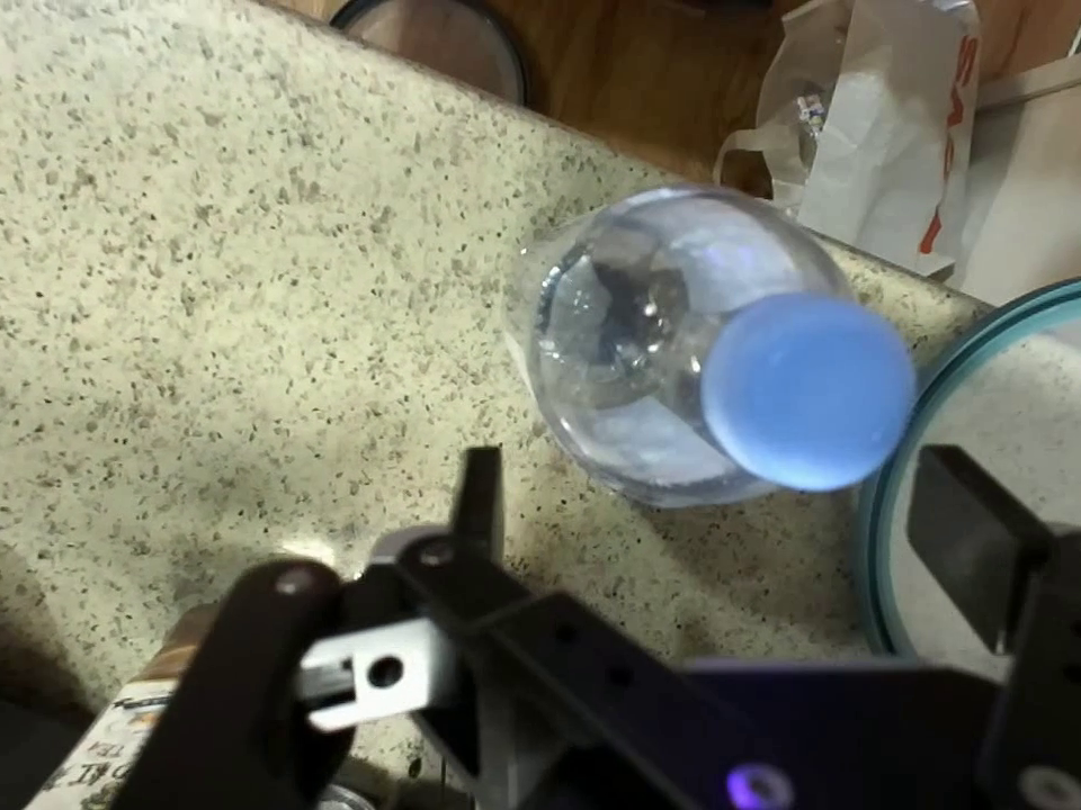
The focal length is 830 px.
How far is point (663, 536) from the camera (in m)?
0.397
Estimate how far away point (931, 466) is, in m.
0.158
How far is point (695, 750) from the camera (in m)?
0.074
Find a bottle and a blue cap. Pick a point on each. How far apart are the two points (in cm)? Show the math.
Bottle: pixel (718, 378), depth ≈ 13.7 cm
Blue cap: pixel (809, 375), depth ≈ 13.0 cm
Difference across the image ≈ 1.3 cm
Depth difference = 13.7 − 13.0 = 0.7 cm
Total distance = √(difference across the image² + depth difference²) = √(1.3² + 0.7²) = 1.5 cm
